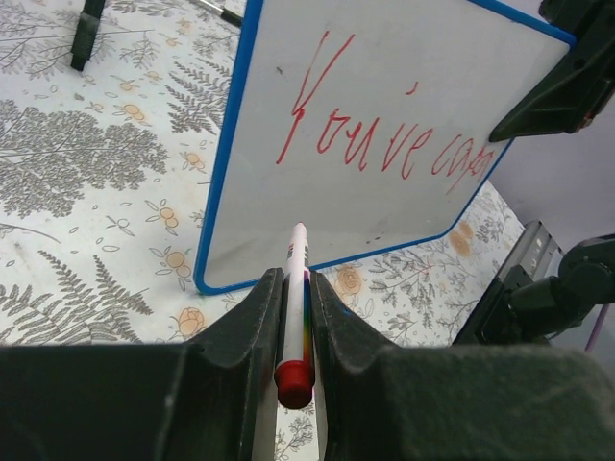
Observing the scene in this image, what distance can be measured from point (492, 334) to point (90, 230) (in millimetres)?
410

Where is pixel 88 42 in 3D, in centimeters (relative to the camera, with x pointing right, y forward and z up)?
(-15.4, 27.1, 13.9)

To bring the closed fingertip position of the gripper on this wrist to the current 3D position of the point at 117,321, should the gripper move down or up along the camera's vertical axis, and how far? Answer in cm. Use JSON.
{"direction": "down", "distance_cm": 3.3}

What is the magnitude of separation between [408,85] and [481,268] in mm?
331

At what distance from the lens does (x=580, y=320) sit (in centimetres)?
41.3

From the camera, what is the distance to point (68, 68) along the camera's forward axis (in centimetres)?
28.2

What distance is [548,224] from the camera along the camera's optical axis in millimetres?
682

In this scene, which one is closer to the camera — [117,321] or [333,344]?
[333,344]

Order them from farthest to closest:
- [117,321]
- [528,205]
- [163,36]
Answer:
1. [528,205]
2. [163,36]
3. [117,321]

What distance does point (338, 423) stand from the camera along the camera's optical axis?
0.202 ft

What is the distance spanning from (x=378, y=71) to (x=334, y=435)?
0.21 metres

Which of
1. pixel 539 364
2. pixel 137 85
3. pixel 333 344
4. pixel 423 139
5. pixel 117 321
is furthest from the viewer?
pixel 137 85

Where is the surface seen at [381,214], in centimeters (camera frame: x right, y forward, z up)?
(7.2, 33.3, 1.7)

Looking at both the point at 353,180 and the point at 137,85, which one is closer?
the point at 353,180

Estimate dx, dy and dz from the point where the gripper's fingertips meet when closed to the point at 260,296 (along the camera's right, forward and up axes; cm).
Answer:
(-1.0, -3.9, 0.0)

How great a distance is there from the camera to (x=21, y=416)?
0.03 metres

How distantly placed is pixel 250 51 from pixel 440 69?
143mm

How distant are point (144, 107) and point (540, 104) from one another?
1.102 ft

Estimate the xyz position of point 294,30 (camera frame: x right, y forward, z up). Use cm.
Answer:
(-0.3, 17.6, 9.6)

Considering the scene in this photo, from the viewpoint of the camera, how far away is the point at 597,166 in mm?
605

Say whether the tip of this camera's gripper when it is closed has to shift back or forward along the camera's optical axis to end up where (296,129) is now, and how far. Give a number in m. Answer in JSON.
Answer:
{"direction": "forward", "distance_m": 0.065}

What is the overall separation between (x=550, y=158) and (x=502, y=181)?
85 millimetres

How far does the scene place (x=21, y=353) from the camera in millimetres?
33

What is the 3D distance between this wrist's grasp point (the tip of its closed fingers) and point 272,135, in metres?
0.09

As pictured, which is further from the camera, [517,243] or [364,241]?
[517,243]

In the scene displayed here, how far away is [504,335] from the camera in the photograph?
429 mm

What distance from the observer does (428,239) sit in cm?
43.8
